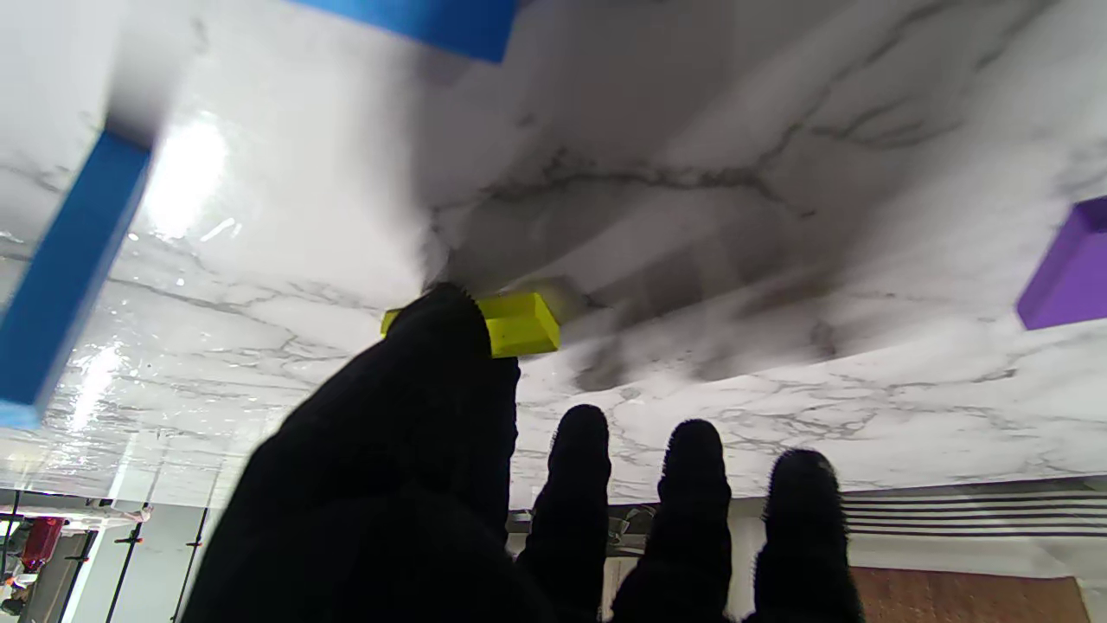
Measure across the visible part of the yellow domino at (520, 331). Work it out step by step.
Actual size ≈ 1.6 cm
Endpoints: (514, 293), (524, 354)
Size in the image = √((524 - 514)² + (354 - 293)²) = 62 px
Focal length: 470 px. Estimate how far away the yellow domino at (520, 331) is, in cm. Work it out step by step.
Distance from the camera = focal length · actual size / size in the image = 470 · 1.6 / 62 = 12.1 cm
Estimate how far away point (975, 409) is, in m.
0.190
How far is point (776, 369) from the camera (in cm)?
15.7
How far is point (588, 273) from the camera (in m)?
0.106
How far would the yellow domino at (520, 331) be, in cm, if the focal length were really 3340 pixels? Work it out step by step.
Distance from the camera = focal length · actual size / size in the image = 3340 · 1.6 / 62 = 86.2 cm
